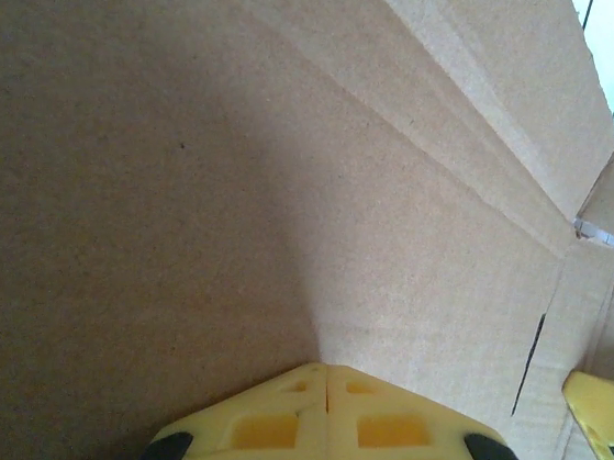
From the camera's viewpoint, the closer of the spot at (36, 448) and the spot at (317, 167) is the spot at (36, 448).
The distance of the cardboard at pixel (297, 160) from the spot at (246, 296) is about 0.026 metres.
From the lens, the cardboard at pixel (297, 160) is about 0.080 metres away.
The depth of the spot at (227, 233) is 0.073 metres.
The estimated depth of the spot at (246, 296) from the camera is 0.079 metres.
The distance from the camera to the spot at (288, 293) is 0.086 metres.
